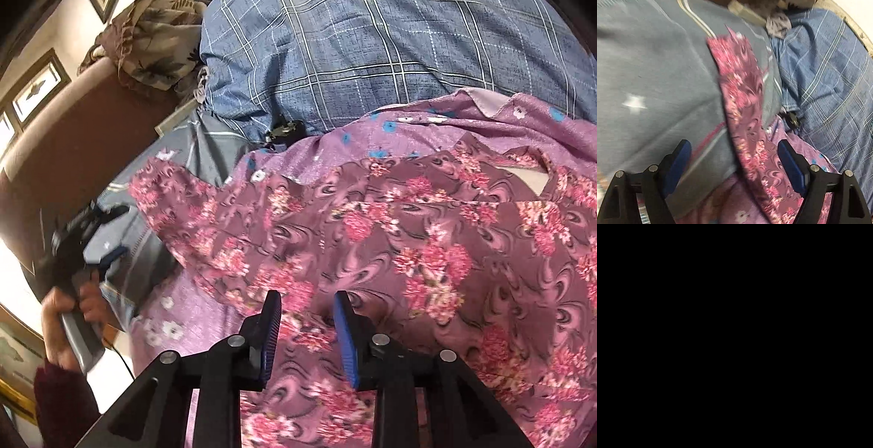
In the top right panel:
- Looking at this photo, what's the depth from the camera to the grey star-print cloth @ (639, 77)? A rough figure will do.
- Its depth is about 3 inches.
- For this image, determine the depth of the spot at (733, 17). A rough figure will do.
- Approximately 9 inches.
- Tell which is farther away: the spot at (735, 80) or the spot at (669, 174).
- I think the spot at (735, 80).
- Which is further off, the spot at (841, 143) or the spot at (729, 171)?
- It's the spot at (841, 143).
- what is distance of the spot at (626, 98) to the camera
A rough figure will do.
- Somewhere near 3 inches.
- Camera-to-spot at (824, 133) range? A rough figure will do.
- I'd estimate 14 inches.
